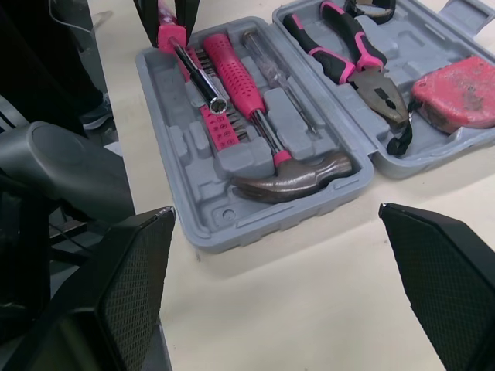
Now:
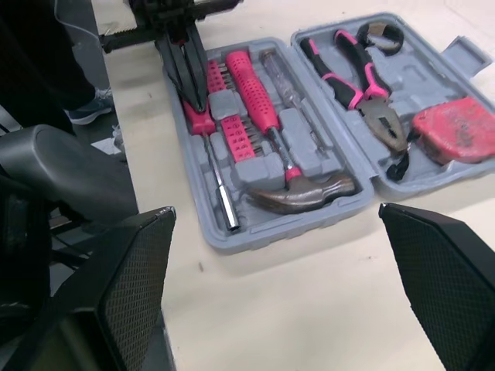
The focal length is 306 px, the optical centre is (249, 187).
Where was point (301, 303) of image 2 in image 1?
[300, 302]
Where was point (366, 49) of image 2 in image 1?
[356, 18]
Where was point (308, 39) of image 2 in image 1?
[291, 14]
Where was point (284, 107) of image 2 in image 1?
[269, 88]
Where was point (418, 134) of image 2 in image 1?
[420, 103]
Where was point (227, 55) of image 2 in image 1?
[205, 39]
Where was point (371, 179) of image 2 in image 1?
[370, 156]
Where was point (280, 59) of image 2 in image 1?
[262, 39]
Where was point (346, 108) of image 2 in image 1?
[337, 82]
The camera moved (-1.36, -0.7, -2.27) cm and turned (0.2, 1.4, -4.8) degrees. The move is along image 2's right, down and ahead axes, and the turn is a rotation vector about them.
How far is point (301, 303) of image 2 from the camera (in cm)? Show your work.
In image 1: (300, 302)
Lens distortion: small
Corrected for the turn = (300, 302) rotated by (-0.2, -1.4, 4.8) degrees = (283, 306)
Disparity in x = 283 - 301 = -18 px
Pixels from centre = 283 - 249 = 34 px
Depth = (focal length · move right - pixels from centre · move ahead) / disparity = (306 · (-1.36) - 34 · (-2.27)) / (-18) = (-416.16 - (-77.18)) / (-18) = -338.98 / (-18) = 18.8 cm
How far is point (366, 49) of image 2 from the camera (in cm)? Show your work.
In image 1: (356, 18)
Lens distortion: small
Corrected for the turn = (356, 18) rotated by (-0.2, -1.4, 4.8) degrees = (361, 30)
Disparity in y = 30 - 49 = -19 px
Pixels from centre = 30 - 187 = -157 px
Depth = (focal length · move down - pixels from centre · move ahead) / disparity = (306 · (-0.7) - (-157) · (-2.27)) / (-19) = (-214.2 - 356.39) / (-19) = -570.59 / (-19) = 30.0 cm
